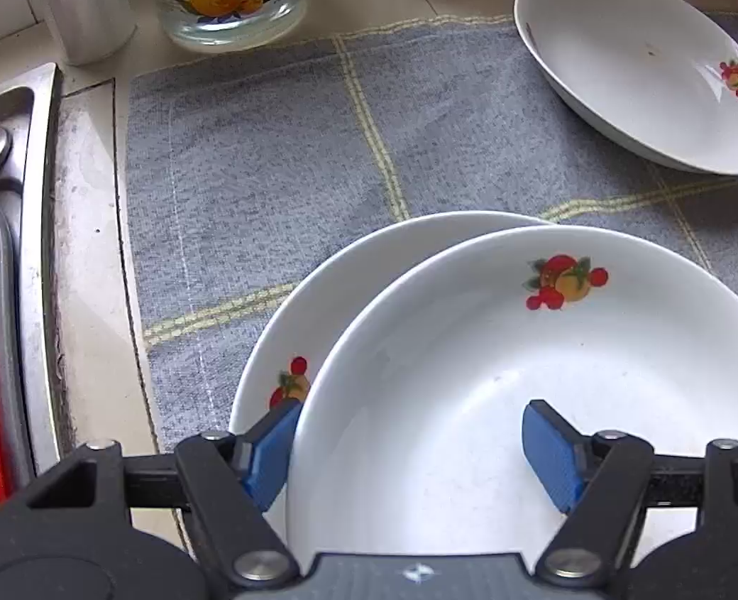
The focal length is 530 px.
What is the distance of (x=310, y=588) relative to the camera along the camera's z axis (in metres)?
0.058

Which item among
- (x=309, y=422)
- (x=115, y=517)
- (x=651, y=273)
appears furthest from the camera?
(x=651, y=273)

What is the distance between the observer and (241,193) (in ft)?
0.772

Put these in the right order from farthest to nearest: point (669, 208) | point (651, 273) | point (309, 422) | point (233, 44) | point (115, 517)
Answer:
point (233, 44) > point (669, 208) > point (651, 273) > point (309, 422) > point (115, 517)

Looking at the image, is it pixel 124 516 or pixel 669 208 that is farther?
pixel 669 208

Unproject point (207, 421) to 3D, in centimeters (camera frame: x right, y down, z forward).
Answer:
(-6.2, 4.6, 19.2)

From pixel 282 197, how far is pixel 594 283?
5.55 inches

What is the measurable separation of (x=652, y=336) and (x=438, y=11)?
9.66 inches

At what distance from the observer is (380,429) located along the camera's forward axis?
0.151 meters

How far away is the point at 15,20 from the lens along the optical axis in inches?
11.13

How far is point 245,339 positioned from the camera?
0.678 ft

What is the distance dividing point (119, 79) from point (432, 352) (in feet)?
0.807

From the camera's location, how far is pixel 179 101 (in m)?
0.257

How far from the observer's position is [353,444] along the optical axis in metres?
0.146

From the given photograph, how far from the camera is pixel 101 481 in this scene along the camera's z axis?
0.082 metres

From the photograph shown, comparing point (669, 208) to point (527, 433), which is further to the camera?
point (669, 208)

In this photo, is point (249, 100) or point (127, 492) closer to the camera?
point (127, 492)

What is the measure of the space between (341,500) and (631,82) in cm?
28.8

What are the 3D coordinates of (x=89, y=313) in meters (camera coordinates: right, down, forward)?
(-0.124, 0.007, 0.211)

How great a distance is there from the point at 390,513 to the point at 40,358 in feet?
0.521

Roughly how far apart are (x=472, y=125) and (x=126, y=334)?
0.194m

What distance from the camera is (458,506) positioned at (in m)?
0.147

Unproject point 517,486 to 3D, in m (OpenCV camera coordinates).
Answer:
(0.044, 0.057, 0.151)
